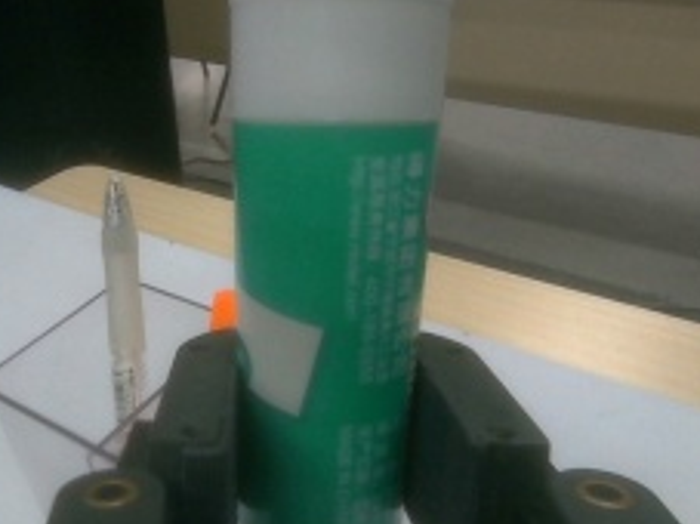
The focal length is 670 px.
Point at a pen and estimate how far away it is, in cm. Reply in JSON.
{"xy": [118, 223], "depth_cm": 21.2}
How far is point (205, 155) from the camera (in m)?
2.201
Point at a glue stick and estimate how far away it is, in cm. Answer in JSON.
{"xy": [337, 29], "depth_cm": 7.0}
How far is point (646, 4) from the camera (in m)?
1.284
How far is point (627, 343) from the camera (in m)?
0.369
